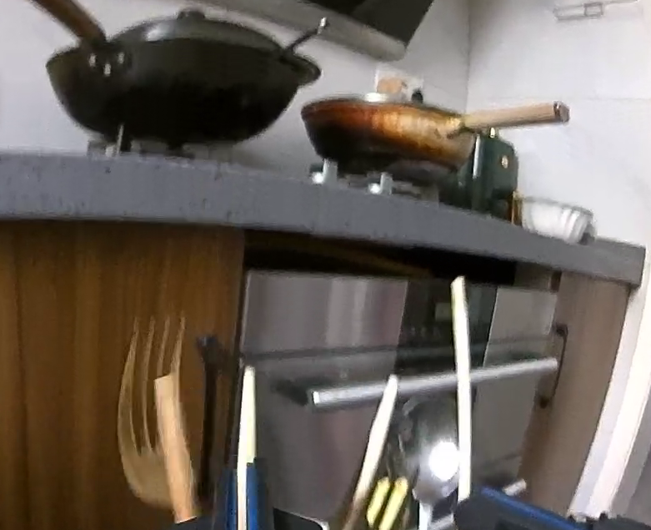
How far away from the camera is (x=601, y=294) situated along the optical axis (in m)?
0.965

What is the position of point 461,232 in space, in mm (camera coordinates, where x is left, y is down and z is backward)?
(-154, -40, -569)

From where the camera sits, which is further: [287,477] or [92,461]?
[287,477]

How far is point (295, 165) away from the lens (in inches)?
44.99

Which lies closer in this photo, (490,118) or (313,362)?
(313,362)

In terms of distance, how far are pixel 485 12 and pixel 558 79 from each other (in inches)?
13.67

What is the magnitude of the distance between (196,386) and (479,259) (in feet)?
1.668

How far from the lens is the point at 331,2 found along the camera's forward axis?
1.039m

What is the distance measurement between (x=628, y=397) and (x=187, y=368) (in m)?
1.100

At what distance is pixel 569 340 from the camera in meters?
0.884

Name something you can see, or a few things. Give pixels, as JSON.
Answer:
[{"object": "pale chopstick", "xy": [246, 416]}, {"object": "gold fork", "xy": [148, 420]}]

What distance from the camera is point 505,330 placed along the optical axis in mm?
720

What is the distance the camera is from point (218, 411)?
1.420 ft

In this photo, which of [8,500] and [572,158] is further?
[572,158]

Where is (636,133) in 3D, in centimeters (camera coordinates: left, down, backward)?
(-77.7, -35.2, -108.2)

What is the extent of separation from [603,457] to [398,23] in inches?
45.60

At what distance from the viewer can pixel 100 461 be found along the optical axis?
0.369 m

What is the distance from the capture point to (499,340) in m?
0.714
